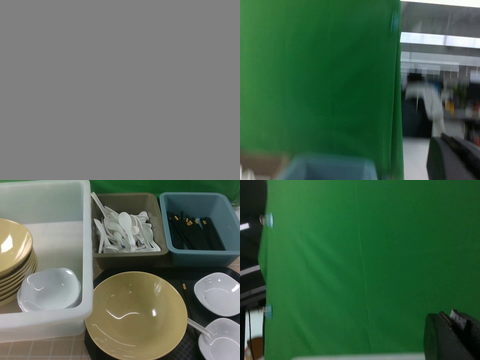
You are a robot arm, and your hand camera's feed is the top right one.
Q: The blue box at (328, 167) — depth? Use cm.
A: 65.0cm.
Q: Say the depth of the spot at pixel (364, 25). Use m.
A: 0.648m.
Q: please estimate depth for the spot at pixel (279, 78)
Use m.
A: 0.672m.
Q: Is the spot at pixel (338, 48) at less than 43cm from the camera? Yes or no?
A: No.
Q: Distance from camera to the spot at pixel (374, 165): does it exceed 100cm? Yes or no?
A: No.
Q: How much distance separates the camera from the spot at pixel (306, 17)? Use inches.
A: 25.5in.
